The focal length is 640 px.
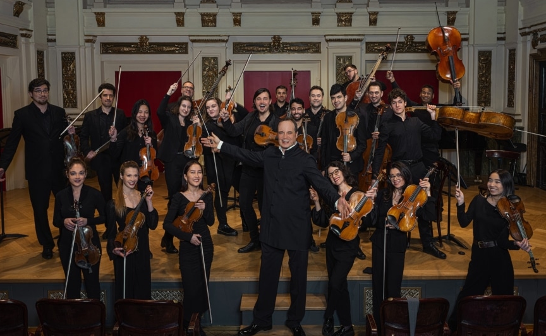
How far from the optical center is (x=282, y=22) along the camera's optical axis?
9.51 meters

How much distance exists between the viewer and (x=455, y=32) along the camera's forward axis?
684 cm

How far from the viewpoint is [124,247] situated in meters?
4.42

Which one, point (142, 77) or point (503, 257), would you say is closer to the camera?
point (503, 257)

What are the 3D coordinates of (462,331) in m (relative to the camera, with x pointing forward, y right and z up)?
(3.54, 1.05, -0.91)

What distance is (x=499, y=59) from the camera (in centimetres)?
959

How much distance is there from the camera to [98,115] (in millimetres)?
5947

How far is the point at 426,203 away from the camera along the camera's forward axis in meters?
4.56

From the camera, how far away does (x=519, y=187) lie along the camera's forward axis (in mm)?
8772

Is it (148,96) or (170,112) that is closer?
(170,112)

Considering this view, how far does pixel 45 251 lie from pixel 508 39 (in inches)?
282

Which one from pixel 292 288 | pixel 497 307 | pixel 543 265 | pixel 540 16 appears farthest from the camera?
pixel 540 16

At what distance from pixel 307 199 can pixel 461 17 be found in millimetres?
6274

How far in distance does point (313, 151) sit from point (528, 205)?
3.32 meters

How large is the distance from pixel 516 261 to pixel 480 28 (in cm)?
506

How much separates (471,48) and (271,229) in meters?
6.39

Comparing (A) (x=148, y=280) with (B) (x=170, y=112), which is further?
(B) (x=170, y=112)

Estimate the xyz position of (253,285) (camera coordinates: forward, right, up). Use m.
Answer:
(5.16, -0.16, -0.95)

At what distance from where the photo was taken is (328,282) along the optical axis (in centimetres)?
463

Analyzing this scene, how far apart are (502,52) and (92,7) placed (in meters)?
6.18

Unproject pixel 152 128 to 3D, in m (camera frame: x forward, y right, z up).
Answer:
(5.83, -1.10, 0.36)

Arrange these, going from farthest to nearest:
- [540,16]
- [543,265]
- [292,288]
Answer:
[540,16] → [543,265] → [292,288]

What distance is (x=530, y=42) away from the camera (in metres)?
8.87
